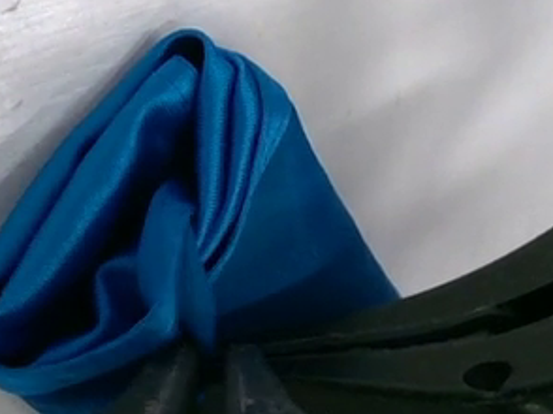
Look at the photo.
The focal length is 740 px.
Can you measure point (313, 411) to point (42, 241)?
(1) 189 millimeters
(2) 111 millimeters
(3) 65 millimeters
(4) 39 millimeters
3
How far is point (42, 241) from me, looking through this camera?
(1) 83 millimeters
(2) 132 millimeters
2
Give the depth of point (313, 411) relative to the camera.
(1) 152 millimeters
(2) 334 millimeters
1
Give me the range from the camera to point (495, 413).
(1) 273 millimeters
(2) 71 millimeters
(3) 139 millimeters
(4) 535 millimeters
3
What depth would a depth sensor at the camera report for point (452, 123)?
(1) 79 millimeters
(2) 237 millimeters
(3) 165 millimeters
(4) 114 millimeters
2
